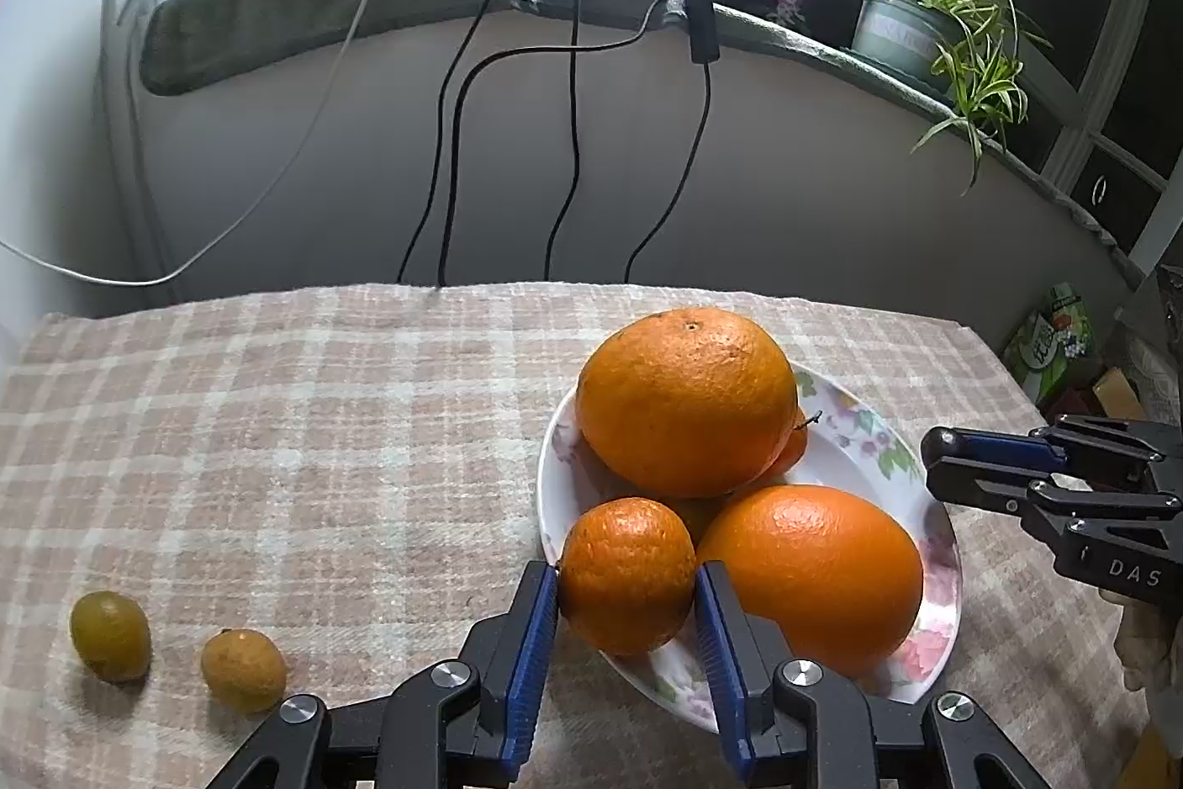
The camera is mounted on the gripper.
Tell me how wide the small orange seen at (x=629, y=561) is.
3.1cm

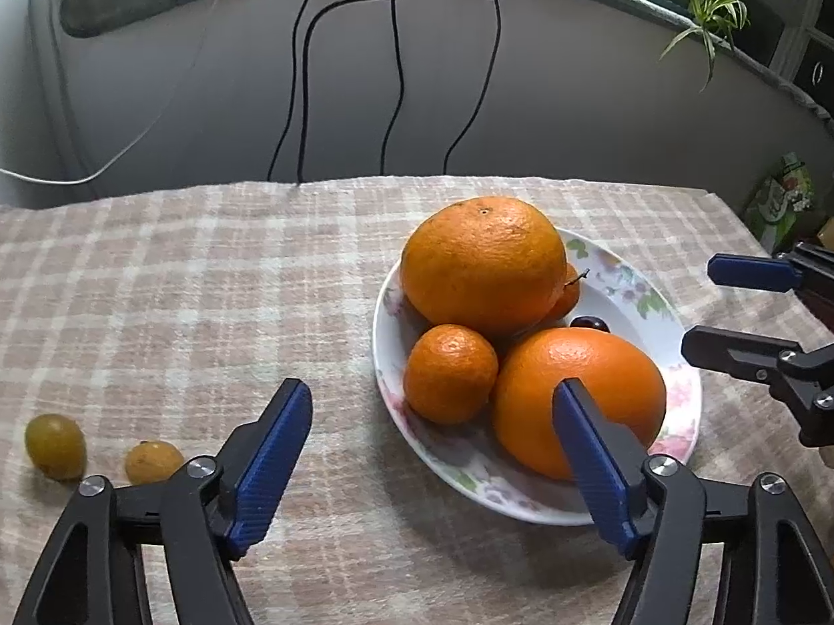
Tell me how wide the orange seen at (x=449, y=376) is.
3.3cm

